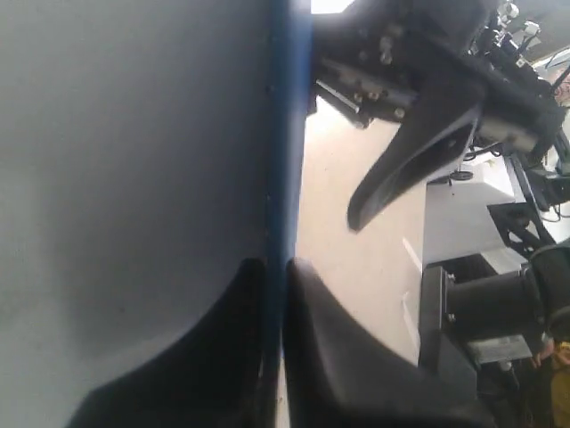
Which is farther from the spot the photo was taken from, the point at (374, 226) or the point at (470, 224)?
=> The point at (470, 224)
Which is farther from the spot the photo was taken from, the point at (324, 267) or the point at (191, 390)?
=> The point at (324, 267)
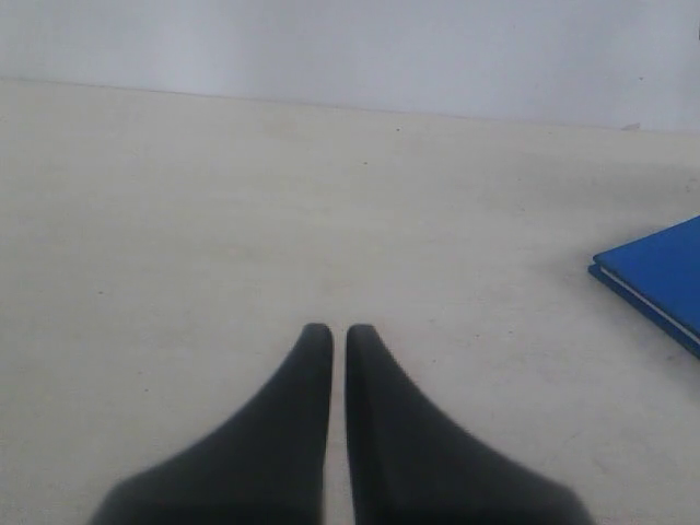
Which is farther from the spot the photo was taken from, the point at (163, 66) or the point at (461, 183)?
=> The point at (163, 66)
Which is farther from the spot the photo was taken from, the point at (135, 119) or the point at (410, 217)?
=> The point at (135, 119)
